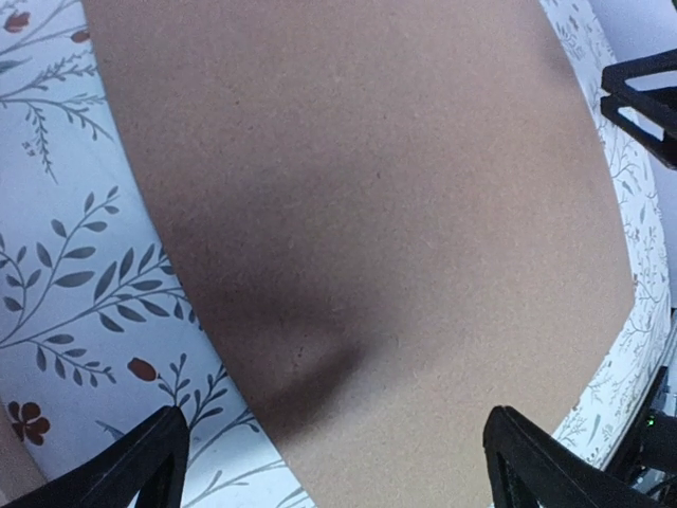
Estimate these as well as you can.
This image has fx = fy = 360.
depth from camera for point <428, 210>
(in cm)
14.3 cm.
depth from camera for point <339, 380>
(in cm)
12.3 cm.
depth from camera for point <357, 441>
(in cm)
12.5 cm.
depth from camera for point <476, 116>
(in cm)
16.0 cm.
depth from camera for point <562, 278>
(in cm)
18.7 cm.
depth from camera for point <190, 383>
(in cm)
10.2 cm.
